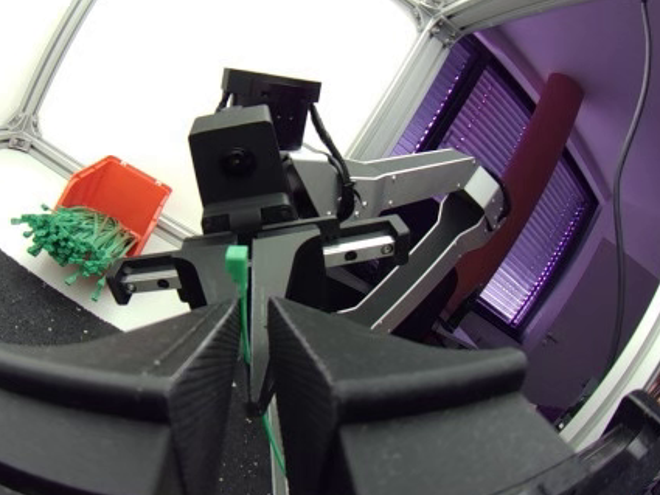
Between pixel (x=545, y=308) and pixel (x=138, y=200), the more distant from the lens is pixel (x=545, y=308).
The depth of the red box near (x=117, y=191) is five hundred fifty-eight millimetres.
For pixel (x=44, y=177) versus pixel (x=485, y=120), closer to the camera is pixel (x=44, y=177).
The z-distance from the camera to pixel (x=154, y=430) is thirty-five millimetres.
